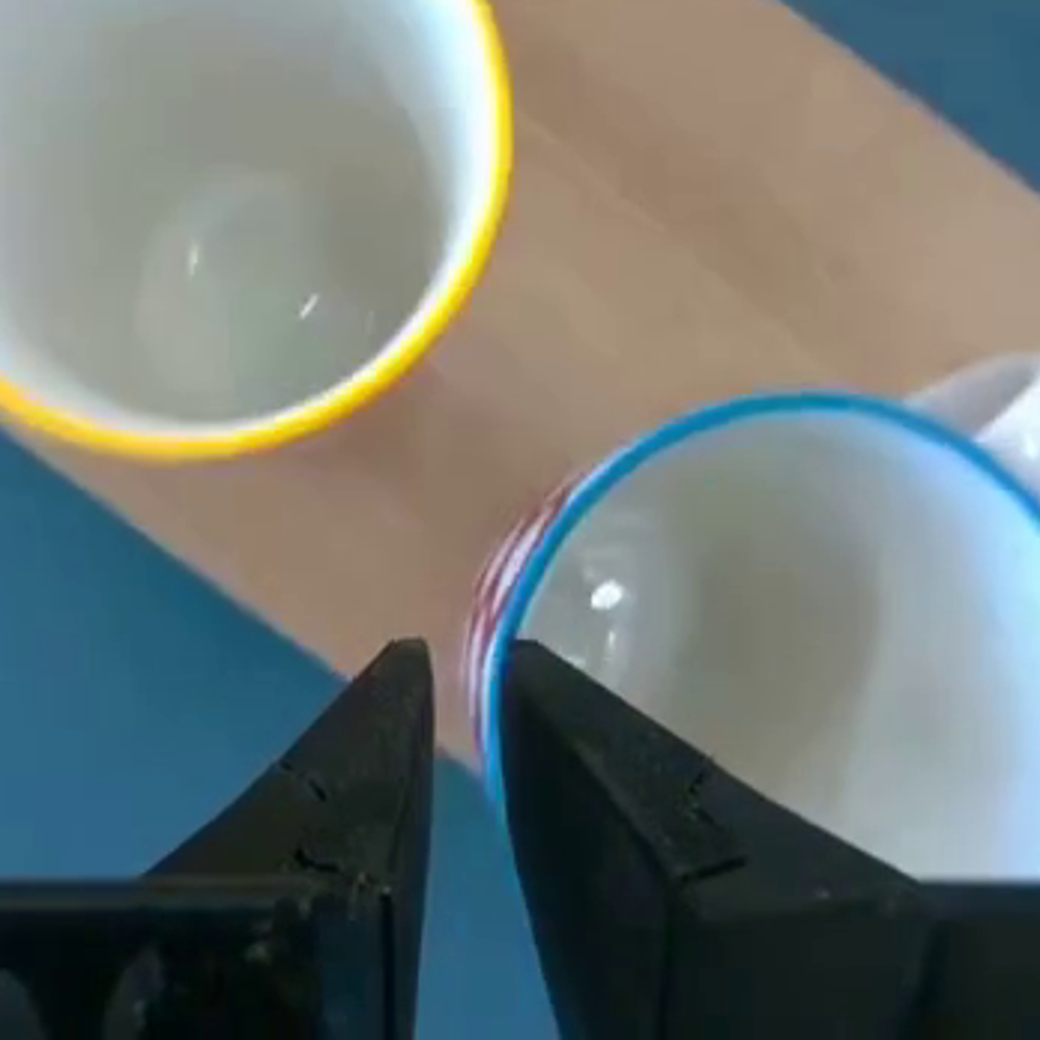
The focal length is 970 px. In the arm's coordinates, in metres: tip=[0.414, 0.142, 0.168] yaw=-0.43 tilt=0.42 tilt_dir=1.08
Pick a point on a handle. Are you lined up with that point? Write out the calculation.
Handle: at (1032, 428)
Where the gripper would land: (401, 620)
Error right in the image ≈ 0.088 m
Error up in the image ≈ 0.034 m
Image right, in the arm's axes = (cos(yaw), sin(yaw)) = (cos(-0.43), sin(-0.43)) = (0.909, -0.417)
Image up, in the arm's axes = (-sin(yaw), cos(yaw)) = (0.417, 0.909)
Move = error right · image right + error up · image up = 0.088 · (0.909, -0.417) + 0.034 · (0.417, 0.909) = (0.094, -0.006) m
Target = tip + move = (0.414, 0.142) + (0.094, -0.006) = (0.508, 0.136) m
Distance to move = √(0.094² + (-0.006)²) = 0.094 m
Lined up (within 0.02 m)? 0.094 ≥ 0.02, so no
